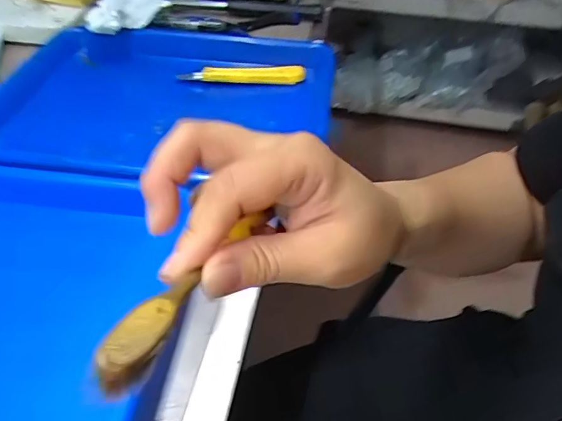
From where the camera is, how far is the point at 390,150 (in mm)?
1517

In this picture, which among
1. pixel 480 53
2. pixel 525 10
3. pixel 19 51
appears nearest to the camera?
pixel 19 51

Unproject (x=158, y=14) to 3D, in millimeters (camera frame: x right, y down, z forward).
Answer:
(-154, -247, 538)

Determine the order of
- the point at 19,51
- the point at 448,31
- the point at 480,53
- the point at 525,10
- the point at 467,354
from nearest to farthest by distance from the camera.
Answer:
the point at 467,354 < the point at 19,51 < the point at 525,10 < the point at 480,53 < the point at 448,31

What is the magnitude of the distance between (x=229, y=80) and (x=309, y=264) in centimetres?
35.3

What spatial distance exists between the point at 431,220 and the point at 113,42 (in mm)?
438

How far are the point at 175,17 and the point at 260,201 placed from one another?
1.585 feet

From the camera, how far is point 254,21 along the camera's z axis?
0.589m

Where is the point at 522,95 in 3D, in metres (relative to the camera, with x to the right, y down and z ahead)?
(0.790, -0.377, 1.469)

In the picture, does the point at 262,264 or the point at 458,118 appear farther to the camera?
the point at 458,118

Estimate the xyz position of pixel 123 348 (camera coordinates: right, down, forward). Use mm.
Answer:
(-44, 38, 120)

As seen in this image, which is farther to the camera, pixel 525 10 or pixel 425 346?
pixel 525 10

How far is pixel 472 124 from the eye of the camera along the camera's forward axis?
5.008ft

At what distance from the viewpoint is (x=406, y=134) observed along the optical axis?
1522 mm

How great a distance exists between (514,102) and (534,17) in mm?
292

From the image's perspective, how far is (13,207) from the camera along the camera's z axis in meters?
0.340

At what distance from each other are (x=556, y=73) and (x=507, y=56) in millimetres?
169

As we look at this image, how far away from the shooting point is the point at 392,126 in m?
1.519

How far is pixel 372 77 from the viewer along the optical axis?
5.053 ft

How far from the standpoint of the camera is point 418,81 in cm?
152.2

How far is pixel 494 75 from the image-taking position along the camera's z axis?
143.7 cm

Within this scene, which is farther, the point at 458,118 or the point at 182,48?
the point at 458,118

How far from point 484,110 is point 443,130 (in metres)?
0.142
